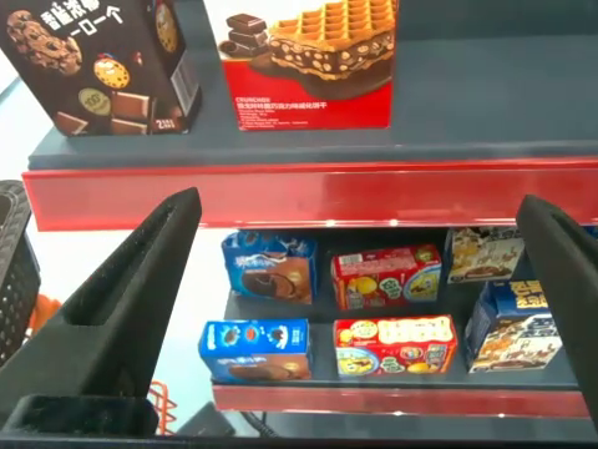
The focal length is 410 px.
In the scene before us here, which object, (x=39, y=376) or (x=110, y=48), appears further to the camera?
(x=110, y=48)

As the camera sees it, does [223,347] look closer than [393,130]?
No

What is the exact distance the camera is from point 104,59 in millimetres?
234

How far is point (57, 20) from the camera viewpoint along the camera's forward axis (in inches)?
8.68

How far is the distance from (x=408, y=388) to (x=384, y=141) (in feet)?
1.29

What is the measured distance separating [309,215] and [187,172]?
0.08 meters

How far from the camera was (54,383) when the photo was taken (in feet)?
0.23

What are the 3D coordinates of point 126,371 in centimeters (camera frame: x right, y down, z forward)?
(-3.5, 3.0, 8.5)

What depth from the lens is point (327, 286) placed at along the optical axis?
0.64 metres

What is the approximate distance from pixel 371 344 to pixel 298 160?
1.046 ft

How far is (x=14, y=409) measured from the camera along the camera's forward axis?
0.07 meters

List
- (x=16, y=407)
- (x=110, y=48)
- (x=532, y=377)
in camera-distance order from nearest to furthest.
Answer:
(x=16, y=407)
(x=110, y=48)
(x=532, y=377)

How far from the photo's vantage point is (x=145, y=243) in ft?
0.34

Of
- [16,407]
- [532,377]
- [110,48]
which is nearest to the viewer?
[16,407]

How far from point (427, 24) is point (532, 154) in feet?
0.53

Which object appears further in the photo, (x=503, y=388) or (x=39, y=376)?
(x=503, y=388)

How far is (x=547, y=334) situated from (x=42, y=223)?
0.49 metres

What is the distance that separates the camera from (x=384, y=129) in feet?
0.81

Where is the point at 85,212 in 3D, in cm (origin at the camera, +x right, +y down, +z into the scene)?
(-13.6, -0.8, 26.9)

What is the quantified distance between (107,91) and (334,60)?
13.5 centimetres

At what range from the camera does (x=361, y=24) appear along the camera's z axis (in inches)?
8.14

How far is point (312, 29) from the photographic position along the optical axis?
211mm

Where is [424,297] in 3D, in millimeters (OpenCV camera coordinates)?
(183, 106, 583)
